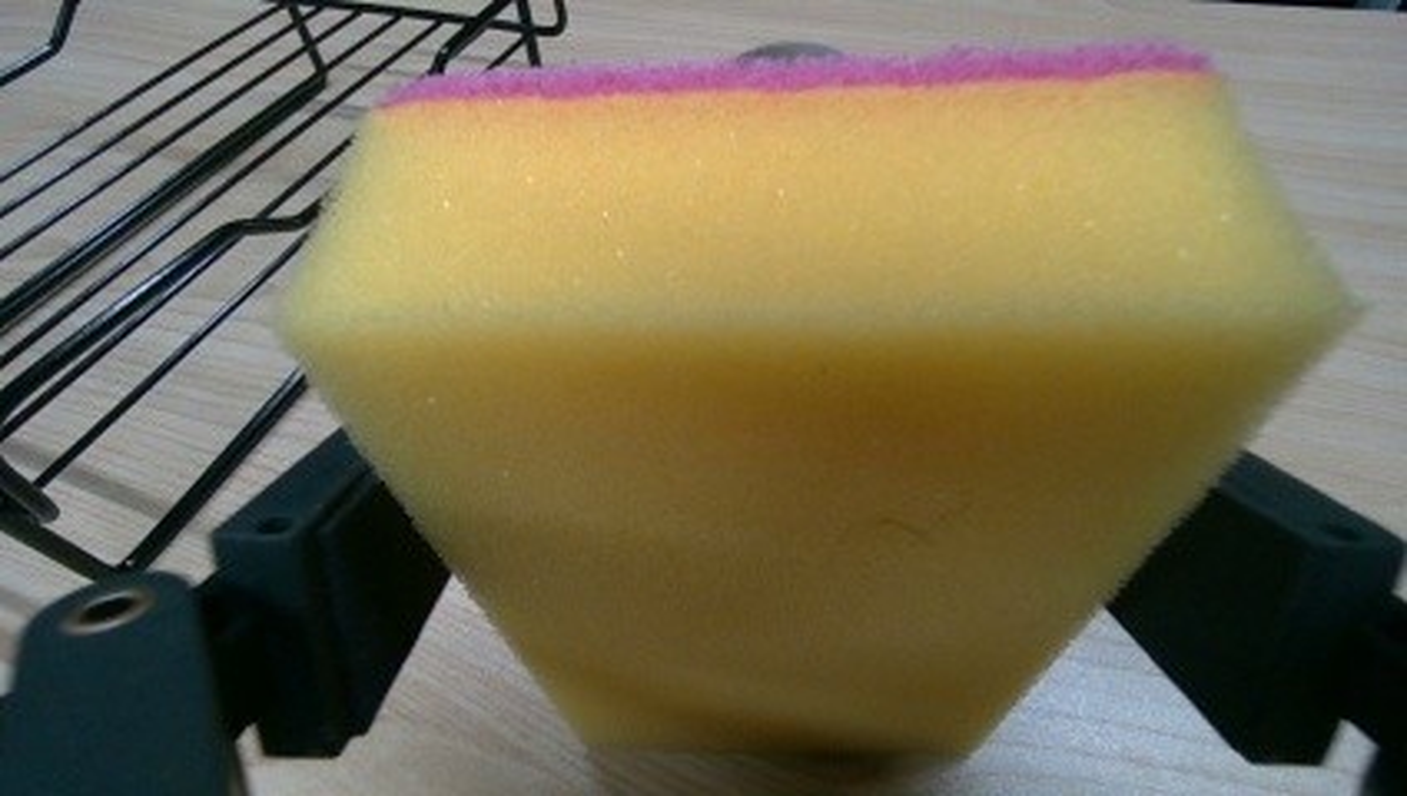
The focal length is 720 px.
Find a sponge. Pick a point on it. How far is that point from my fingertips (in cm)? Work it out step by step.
Where the fingertips would meet: at (759, 439), depth ≈ 11.2 cm
Sponge: at (798, 349), depth ≈ 4.7 cm
Forward = object depth - fingertip depth = 4.7 - 11.2 = -6.5 cm
Right of the fingertips ≈ -0.3 cm
Down from the fingertips ≈ -1.0 cm
Total distance = sqrt(forward^2 + right^2 + down^2) = sqrt((-6.5)^2 + (-0.3)^2 + (-1.0)^2) = 6.6 cm
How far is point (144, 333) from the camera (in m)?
0.209
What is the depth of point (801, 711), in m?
0.107
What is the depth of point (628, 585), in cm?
7.5
